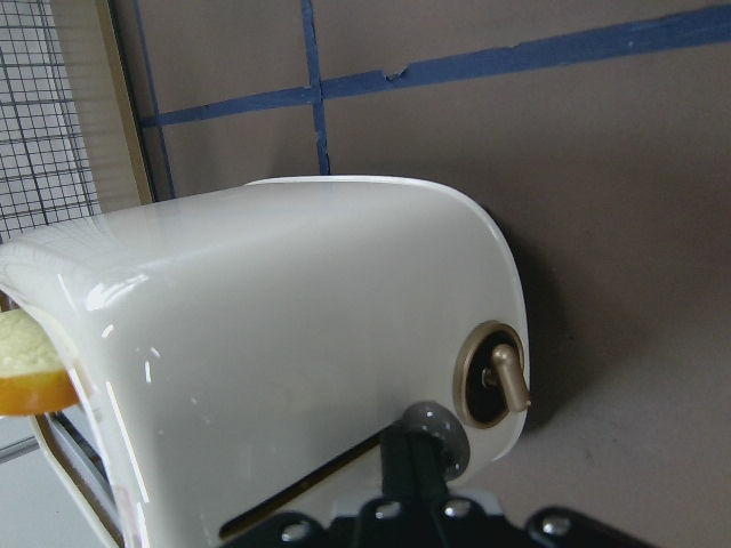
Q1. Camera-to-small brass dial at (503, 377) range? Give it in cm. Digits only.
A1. 18.9

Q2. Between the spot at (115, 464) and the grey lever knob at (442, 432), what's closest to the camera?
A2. spot at (115, 464)

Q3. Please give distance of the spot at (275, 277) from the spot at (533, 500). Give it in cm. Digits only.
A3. 17.9

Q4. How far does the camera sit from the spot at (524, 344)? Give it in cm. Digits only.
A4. 20.8

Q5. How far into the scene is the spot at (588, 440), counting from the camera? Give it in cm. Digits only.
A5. 22.0

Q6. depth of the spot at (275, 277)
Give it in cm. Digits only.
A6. 15.7

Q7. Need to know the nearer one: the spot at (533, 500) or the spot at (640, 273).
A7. spot at (640, 273)

